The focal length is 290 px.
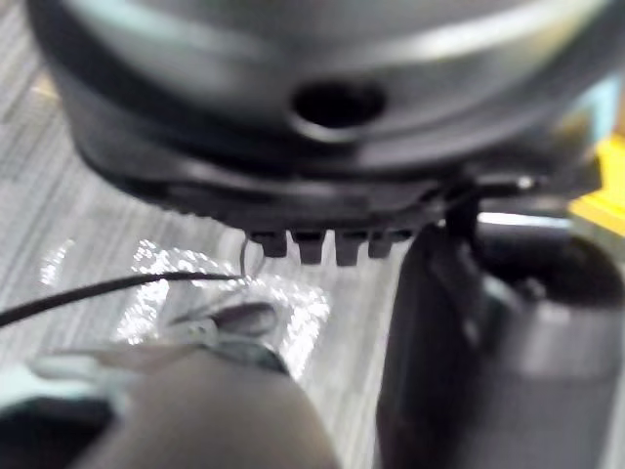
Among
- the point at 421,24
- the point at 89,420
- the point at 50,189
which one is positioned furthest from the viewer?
the point at 50,189

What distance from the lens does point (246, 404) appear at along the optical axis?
0.384ft

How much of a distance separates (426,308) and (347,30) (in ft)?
0.14

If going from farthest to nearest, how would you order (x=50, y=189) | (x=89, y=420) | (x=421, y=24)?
(x=50, y=189) > (x=89, y=420) > (x=421, y=24)

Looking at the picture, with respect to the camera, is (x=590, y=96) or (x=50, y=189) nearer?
(x=590, y=96)

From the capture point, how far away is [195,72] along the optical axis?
0.138ft

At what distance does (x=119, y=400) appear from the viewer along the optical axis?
83 millimetres

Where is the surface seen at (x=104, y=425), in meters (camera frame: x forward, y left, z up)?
(0.071, 0.055, -0.042)

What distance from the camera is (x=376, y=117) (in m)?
0.05

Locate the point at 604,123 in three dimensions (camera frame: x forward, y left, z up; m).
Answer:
(0.047, -0.046, 0.021)

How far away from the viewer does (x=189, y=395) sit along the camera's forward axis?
0.10 m

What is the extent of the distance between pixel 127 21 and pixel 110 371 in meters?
0.11

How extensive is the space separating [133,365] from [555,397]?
0.13 metres

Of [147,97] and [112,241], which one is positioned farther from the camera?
[112,241]

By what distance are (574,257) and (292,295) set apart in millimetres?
596

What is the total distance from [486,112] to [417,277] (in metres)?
0.03

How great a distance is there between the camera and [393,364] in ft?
0.20

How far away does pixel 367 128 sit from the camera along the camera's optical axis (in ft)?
0.15

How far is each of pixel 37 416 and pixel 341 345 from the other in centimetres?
59.9

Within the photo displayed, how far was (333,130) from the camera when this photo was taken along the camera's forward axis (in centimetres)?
4.8

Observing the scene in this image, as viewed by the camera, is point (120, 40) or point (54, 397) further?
point (54, 397)

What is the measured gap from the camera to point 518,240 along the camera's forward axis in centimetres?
4.8

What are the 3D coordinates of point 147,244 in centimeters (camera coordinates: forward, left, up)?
(59.4, 36.5, 1.6)
